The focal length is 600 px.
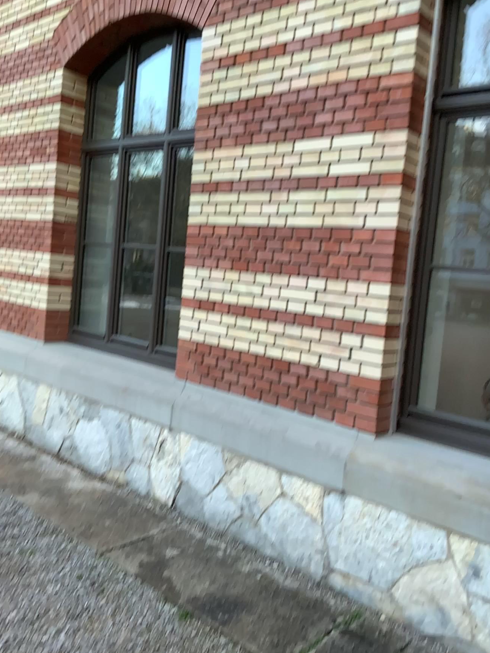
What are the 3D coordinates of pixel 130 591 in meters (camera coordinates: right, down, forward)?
(-0.57, 1.30, 3.00)

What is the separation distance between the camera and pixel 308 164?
335 centimetres

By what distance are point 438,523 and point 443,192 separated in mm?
1739

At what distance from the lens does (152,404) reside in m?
4.24

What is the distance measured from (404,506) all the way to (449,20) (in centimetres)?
248

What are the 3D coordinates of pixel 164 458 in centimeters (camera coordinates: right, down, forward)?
(-53, 87, 398)

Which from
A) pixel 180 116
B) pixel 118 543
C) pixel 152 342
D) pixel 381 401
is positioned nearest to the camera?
pixel 381 401

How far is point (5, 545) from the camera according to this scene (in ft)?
10.8

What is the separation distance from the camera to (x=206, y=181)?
3888 mm

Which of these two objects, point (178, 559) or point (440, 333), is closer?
point (178, 559)

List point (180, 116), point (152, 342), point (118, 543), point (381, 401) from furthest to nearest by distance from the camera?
1. point (152, 342)
2. point (180, 116)
3. point (118, 543)
4. point (381, 401)

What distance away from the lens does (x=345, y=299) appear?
3217mm

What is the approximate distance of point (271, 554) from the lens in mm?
3376

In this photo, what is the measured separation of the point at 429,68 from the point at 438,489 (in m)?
2.05

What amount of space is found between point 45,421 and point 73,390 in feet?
1.12

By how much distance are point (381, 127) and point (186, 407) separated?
2.11 meters

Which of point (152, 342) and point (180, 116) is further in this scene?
point (152, 342)

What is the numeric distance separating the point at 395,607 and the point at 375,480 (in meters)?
0.57

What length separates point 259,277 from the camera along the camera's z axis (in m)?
3.59

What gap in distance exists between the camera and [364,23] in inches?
122

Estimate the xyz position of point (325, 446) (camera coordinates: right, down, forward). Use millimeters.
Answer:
(430, 646, 3233)

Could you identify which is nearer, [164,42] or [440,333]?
[440,333]

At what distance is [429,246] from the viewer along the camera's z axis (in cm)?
337
